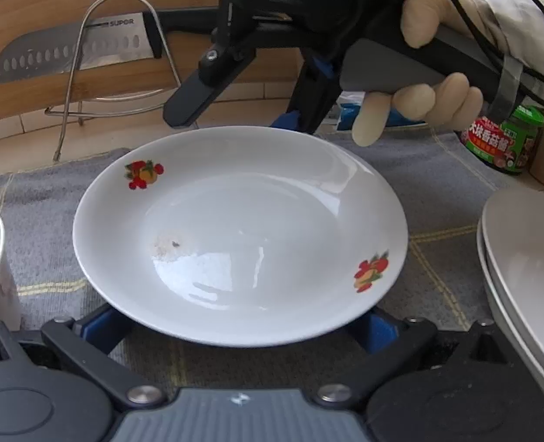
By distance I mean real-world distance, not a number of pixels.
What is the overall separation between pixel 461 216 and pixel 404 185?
0.183 ft

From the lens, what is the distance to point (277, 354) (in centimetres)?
13.6

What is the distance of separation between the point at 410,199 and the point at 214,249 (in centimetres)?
16.0

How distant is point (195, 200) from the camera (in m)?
0.20

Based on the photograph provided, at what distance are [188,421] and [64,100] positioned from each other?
306 millimetres

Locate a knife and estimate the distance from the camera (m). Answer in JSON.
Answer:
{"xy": [69, 52], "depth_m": 0.228}

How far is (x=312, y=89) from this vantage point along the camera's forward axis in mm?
222

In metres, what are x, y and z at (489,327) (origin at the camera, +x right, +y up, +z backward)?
(0.072, -0.034, -0.084)

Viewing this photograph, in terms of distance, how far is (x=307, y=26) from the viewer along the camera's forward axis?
14.6 centimetres

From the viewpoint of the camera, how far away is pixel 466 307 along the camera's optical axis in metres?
0.16

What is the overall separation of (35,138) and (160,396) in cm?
38.3

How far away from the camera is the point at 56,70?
9.11 inches

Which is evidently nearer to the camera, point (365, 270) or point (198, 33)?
point (365, 270)

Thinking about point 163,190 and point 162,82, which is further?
point 162,82

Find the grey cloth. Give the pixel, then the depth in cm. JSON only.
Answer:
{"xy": [39, 234], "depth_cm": 18.1}

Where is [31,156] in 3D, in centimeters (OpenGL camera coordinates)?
(-25.3, 7.0, -27.0)

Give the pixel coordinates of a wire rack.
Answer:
(70, 88)

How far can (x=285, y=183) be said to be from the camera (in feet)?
0.68

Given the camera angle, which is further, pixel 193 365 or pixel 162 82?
pixel 162 82

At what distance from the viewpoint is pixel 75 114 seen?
29.1cm
